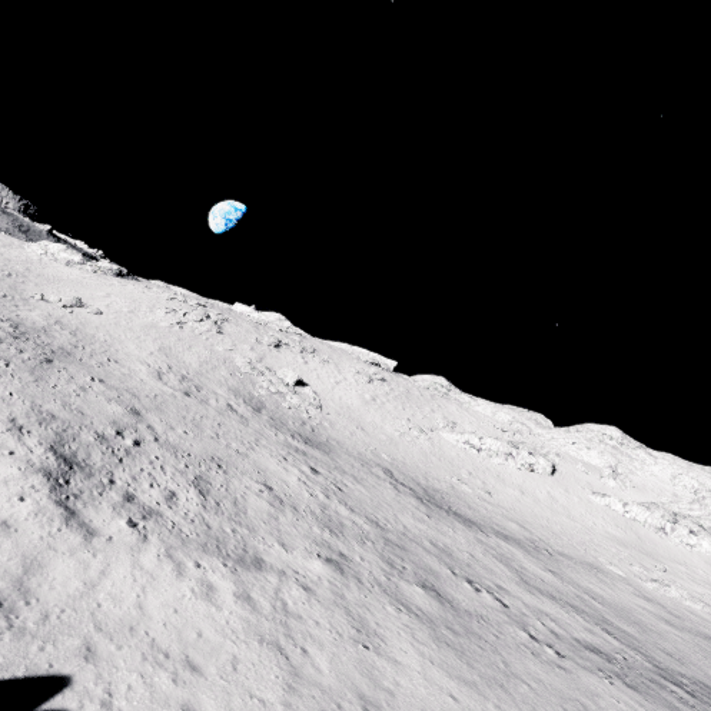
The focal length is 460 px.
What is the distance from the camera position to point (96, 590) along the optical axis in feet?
40.0

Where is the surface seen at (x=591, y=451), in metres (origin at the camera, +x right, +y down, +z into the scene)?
(30.08, 12.04, 57.67)

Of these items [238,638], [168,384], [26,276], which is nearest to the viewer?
[238,638]

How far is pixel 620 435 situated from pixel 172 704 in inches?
2619

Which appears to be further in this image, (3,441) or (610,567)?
(610,567)

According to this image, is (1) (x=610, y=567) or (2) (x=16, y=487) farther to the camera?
(1) (x=610, y=567)

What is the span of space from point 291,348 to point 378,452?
2100 cm

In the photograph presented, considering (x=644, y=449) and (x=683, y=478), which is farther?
(x=644, y=449)

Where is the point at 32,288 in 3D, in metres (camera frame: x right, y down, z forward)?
(-30.40, -6.50, 44.61)

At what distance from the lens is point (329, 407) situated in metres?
46.2

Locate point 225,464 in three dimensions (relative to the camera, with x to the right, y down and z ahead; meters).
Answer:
(-6.19, 5.16, 22.97)

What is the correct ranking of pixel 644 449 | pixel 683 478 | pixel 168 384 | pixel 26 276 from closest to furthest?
pixel 168 384
pixel 26 276
pixel 683 478
pixel 644 449

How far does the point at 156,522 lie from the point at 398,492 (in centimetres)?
1842

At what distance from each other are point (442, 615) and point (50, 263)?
203 feet

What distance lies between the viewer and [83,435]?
1982 cm

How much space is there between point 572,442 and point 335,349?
3384cm

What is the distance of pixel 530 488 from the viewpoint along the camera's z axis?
148ft

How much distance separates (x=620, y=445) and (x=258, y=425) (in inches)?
2029

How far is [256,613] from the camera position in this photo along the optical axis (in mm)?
13326

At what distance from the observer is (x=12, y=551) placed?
12433 mm

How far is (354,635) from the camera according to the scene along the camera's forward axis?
44.8 feet

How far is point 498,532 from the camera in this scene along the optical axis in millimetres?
32496

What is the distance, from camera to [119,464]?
18.9m
